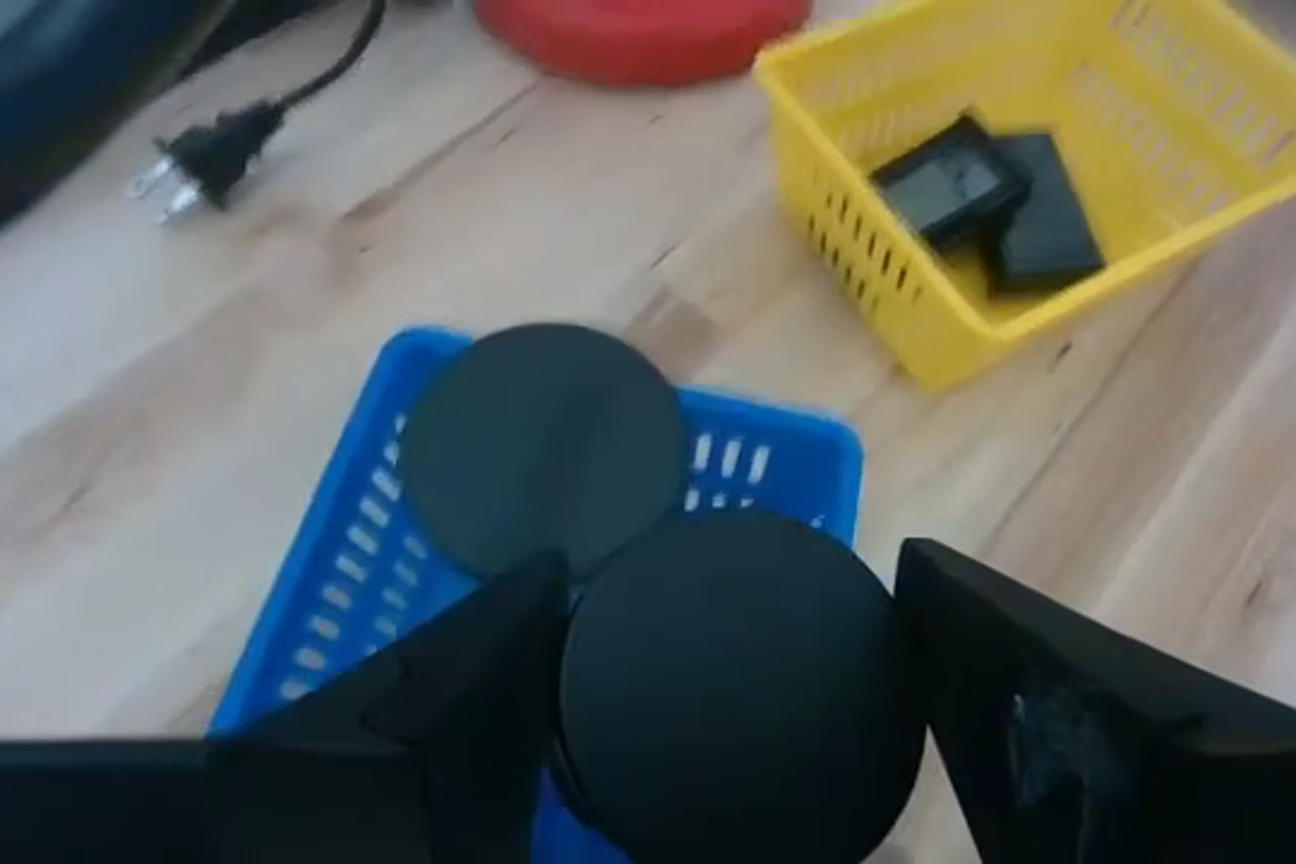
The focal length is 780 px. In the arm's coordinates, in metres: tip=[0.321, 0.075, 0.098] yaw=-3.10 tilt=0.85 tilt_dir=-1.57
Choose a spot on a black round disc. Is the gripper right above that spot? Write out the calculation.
Black round disc: at (723, 678)
Where the gripper would land: (742, 574)
Gap right in the picture ≈ -0.004 m
Gap up in the picture ≈ -0.017 m
Picture right, in the arm's axes = (cos(yaw), sin(yaw)) = (cos(-3.10), sin(-3.10)) = (-0.999, -0.042)
Picture up, in the arm's axes = (-sin(yaw), cos(yaw)) = (0.042, -0.999)
Move = gap right × picture right + gap up × picture up = -0.004 × (-0.999, -0.042) + (-0.017) × (0.042, -0.999) = (0.003, 0.017) m
New position = tip + move = (0.321, 0.075) + (0.003, 0.017) = (0.324, 0.092) m
Distance to move = √(0.003² + 0.017²) = 0.017 m
Lined up (within 0.02 m)? 0.017 < 0.02, so yes
